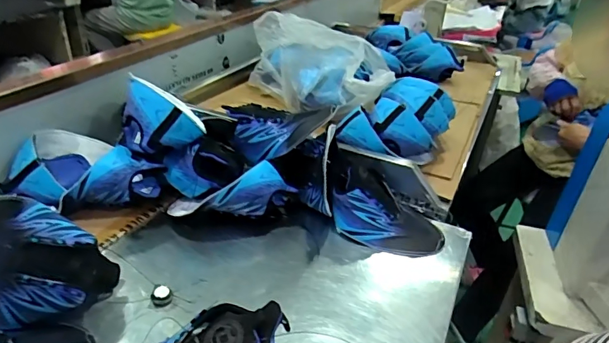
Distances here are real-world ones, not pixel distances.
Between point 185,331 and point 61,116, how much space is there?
0.546 metres

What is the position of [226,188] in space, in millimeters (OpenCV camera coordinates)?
(-122, 27, 695)

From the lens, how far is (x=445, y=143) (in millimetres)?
1020

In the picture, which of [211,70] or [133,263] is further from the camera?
[211,70]

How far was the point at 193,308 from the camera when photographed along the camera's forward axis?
57.7 cm

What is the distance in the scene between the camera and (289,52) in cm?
115.1

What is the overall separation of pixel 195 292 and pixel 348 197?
0.281m

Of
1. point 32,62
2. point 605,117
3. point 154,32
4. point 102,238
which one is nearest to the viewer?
point 102,238

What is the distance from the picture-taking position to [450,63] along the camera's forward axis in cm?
139.9

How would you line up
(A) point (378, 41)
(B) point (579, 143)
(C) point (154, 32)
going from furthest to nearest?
1. (C) point (154, 32)
2. (A) point (378, 41)
3. (B) point (579, 143)

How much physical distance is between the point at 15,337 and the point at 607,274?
3.059ft

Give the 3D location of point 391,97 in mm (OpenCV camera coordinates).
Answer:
(172, -146, 896)

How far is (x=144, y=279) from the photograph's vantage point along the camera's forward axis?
0.597m

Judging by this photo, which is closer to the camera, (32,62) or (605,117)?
(605,117)

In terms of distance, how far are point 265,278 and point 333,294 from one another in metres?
0.100

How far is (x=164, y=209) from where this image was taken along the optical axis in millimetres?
767

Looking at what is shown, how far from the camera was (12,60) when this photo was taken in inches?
87.35

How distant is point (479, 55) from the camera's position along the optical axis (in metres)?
1.715

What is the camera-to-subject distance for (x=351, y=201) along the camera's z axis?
0.720m

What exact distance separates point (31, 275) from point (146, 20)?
2412 millimetres

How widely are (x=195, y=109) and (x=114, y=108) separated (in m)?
0.167

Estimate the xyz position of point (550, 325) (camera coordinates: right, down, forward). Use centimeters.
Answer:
(42.9, 27.0, 77.5)

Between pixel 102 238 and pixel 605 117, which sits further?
pixel 605 117
